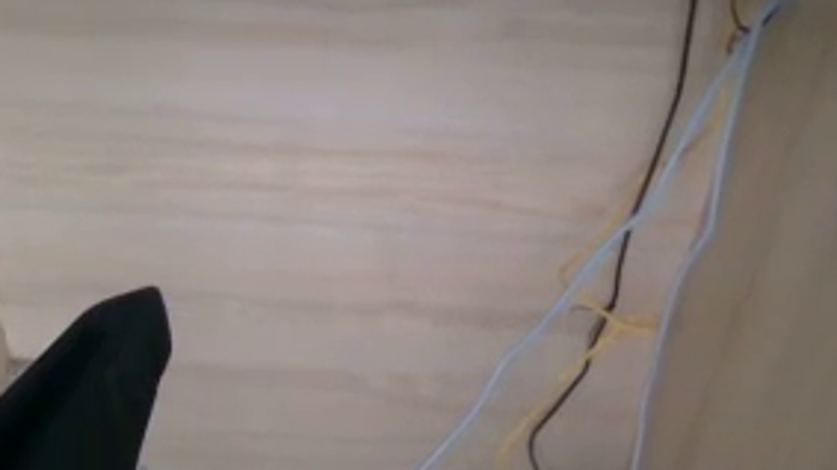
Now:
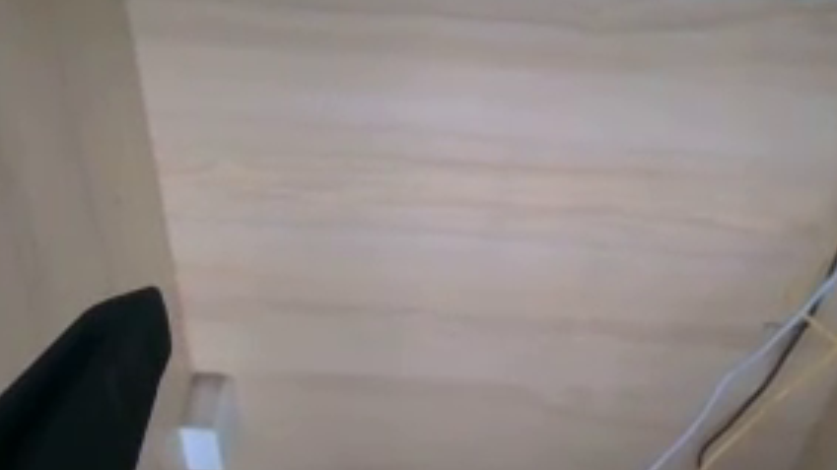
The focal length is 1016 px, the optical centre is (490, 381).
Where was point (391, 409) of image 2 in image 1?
[218, 393]
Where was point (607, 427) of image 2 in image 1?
[437, 413]
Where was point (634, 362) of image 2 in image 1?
[449, 346]
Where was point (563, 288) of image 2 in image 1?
[362, 270]
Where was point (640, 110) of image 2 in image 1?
[401, 90]
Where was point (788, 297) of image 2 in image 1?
[590, 280]
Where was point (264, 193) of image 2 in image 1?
[47, 174]
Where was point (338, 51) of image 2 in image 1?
[90, 32]
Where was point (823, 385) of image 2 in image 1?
[643, 371]
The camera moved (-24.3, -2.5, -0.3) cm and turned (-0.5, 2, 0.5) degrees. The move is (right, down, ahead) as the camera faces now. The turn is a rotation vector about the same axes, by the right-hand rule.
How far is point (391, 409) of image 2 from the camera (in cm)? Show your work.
Match in image 1: (218, 393)
Lens distortion: small
With the camera's turn undone = (218, 393) rotated by (0.5, -2, -0.5) degrees = (180, 387)
Disparity in x = 180 - 391 = -211 px
Pixels from centre = 180 - 490 = -310 px
Depth = (focal length * move right - pixels from centre * move ahead) / disparity = (1016 * (-24.3) - (-310) * (-0.3)) / (-211) = (-24688.8 - 93) / (-211) = -24781.8 / (-211) = 117.4 cm
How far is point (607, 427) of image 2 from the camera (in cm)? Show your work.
Match in image 1: (437, 413)
Lens distortion: small
With the camera's turn undone = (437, 413) rotated by (0.5, -2, -0.5) degrees = (402, 405)
Disparity in x = 402 - 607 = -205 px
Pixels from centre = 402 - 490 = -88 px
Depth = (focal length * move right - pixels from centre * move ahead) / disparity = (1016 * (-24.3) - (-88) * (-0.3)) / (-205) = (-24688.8 - 26.4) / (-205) = -24715.2 / (-205) = 120.6 cm
